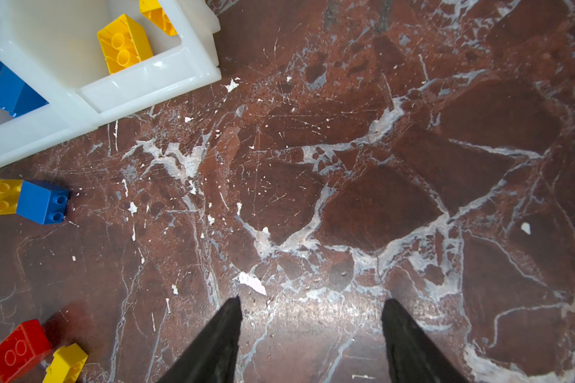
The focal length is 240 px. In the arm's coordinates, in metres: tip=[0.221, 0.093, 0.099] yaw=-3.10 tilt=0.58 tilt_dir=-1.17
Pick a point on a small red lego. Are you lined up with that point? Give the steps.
Small red lego: pixel (29, 344)
Where the gripper would land: (333, 250)
Gap right in the image ≈ -0.270 m
Gap up in the image ≈ -0.083 m
Image right, in the arm's axes = (cos(yaw), sin(yaw)) = (cos(-3.10), sin(-3.10)) = (-0.999, -0.042)
Image up, in the arm's axes = (-sin(yaw), cos(yaw)) = (0.042, -0.999)
Move = gap right × image right + gap up × image up = -0.270 × (-0.999, -0.042) + (-0.083) × (0.042, -0.999) = (0.266, 0.094) m
Goal = tip + move = (0.221, 0.093) + (0.266, 0.094) = (0.487, 0.187) m
Distance to move = √(0.266² + 0.094²) = 0.282 m
Lined up (within 0.02 m)? 0.282 ≥ 0.02, so no
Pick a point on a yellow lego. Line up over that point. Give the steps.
Yellow lego: pixel (125, 48)
Where the gripper would land: (333, 250)
Gap right in the image ≈ -0.173 m
Gap up in the image ≈ 0.158 m
Image right, in the arm's axes = (cos(yaw), sin(yaw)) = (cos(-3.10), sin(-3.10)) = (-0.999, -0.042)
Image up, in the arm's axes = (-sin(yaw), cos(yaw)) = (0.042, -0.999)
Move = gap right × image right + gap up × image up = -0.173 × (-0.999, -0.042) + 0.158 × (0.042, -0.999) = (0.179, -0.151) m
Goal = tip + move = (0.221, 0.093) + (0.179, -0.151) = (0.400, -0.058) m
Distance to move = √(0.179² + (-0.151)²) = 0.234 m
Already lined up (within 0.02 m)? 0.234 ≥ 0.02, so no
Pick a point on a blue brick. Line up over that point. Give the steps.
Blue brick: pixel (43, 197)
Where the gripper would land: (333, 250)
Gap right in the image ≈ -0.274 m
Gap up in the image ≈ 0.039 m
Image right, in the arm's axes = (cos(yaw), sin(yaw)) = (cos(-3.10), sin(-3.10)) = (-0.999, -0.042)
Image up, in the arm's axes = (-sin(yaw), cos(yaw)) = (0.042, -0.999)
Move = gap right × image right + gap up × image up = -0.274 × (-0.999, -0.042) + 0.039 × (0.042, -0.999) = (0.275, -0.027) m
Goal = tip + move = (0.221, 0.093) + (0.275, -0.027) = (0.496, 0.066) m
Distance to move = √(0.275² + (-0.027)²) = 0.276 m
Already lined up (within 0.02 m)? 0.276 ≥ 0.02, so no
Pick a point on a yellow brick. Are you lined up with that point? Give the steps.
Yellow brick: pixel (64, 369)
Where the gripper would land: (333, 250)
Gap right in the image ≈ -0.241 m
Gap up in the image ≈ -0.105 m
Image right, in the arm's axes = (cos(yaw), sin(yaw)) = (cos(-3.10), sin(-3.10)) = (-0.999, -0.042)
Image up, in the arm's axes = (-sin(yaw), cos(yaw)) = (0.042, -0.999)
Move = gap right × image right + gap up × image up = -0.241 × (-0.999, -0.042) + (-0.105) × (0.042, -0.999) = (0.236, 0.115) m
Goal = tip + move = (0.221, 0.093) + (0.236, 0.115) = (0.457, 0.208) m
Distance to move = √(0.236² + 0.115²) = 0.263 m
Lined up (within 0.02 m)? 0.263 ≥ 0.02, so no
